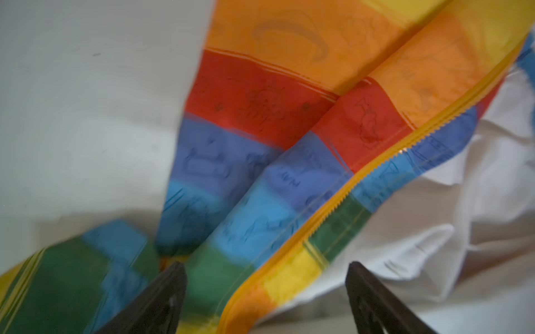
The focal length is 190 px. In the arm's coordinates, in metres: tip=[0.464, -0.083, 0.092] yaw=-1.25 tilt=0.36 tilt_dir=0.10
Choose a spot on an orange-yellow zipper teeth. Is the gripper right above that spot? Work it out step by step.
Orange-yellow zipper teeth: at (487, 84)
Spot straight below the gripper: (260, 228)
Gap right in the picture ~ 0.156 m
Gap up in the picture ~ 0.099 m
Picture right, in the arm's axes = (cos(yaw), sin(yaw)) = (cos(-1.25), sin(-1.25)) = (0.315, -0.949)
Picture up, in the arm's axes = (-sin(yaw), cos(yaw)) = (0.949, 0.315)
Move = gap right * picture right + gap up * picture up = 0.156 * (0.315, -0.949) + 0.099 * (0.949, 0.315) = (0.143, -0.117) m
Goal = tip + move = (0.464, -0.083) + (0.143, -0.117) = (0.607, -0.200) m
Length of the move = sqrt(0.143**2 + (-0.117)**2) = 0.185 m
Lined up (within 0.02 m)? 0.185 >= 0.02, so no
